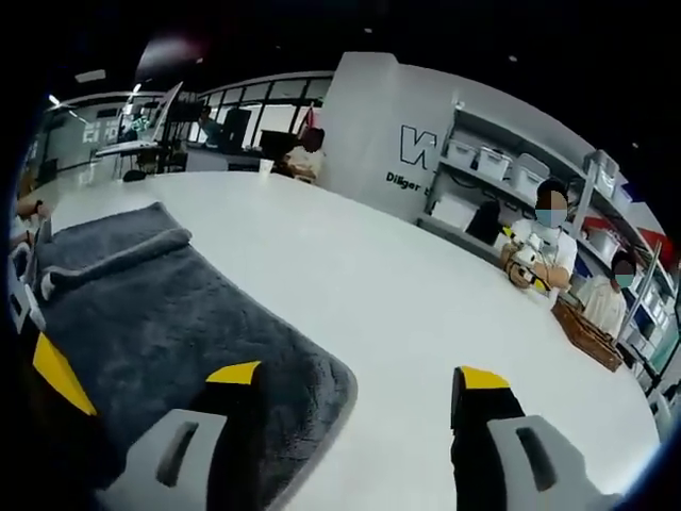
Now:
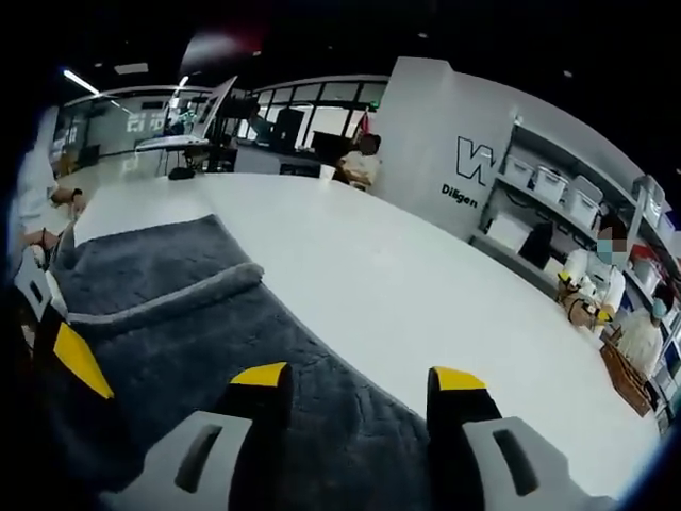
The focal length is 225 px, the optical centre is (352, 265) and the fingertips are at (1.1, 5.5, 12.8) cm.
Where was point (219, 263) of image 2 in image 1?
[159, 231]
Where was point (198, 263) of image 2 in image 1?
[145, 235]
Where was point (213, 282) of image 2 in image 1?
[152, 242]
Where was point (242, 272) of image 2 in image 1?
[174, 234]
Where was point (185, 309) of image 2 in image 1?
[132, 262]
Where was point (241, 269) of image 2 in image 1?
[173, 232]
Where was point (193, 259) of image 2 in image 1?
[141, 233]
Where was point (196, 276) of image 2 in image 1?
[141, 241]
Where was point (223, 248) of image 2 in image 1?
[165, 225]
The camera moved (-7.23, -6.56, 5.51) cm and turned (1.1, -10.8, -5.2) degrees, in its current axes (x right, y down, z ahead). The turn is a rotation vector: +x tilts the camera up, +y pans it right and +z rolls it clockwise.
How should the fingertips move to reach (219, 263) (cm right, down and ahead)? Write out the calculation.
Same point in image 1: (159, 231)
Lens distortion: too large to triangulate
Depth by eye ≈ 24.9 cm
Right of the camera ≈ -16.8 cm
Down from the camera ≈ -0.3 cm
From the fingertips = (right, down, depth) - fingertips = (-16.8, -0.3, 24.9) - (1.1, 5.5, 12.8) = (-17.9, -5.8, 12.1) cm
Between the fingers? no
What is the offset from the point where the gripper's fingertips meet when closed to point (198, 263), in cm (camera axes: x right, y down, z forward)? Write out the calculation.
Same point in image 1: (145, 235)
Lens distortion: too large to triangulate
Depth by eye ≈ 23.4 cm
Right of the camera ≈ -19.3 cm
Down from the camera ≈ -0.3 cm
From the fingertips = (right, down, depth) - fingertips = (-19.3, -0.3, 23.4) - (1.1, 5.5, 12.8) = (-20.4, -5.8, 10.6) cm
Between the fingers? no
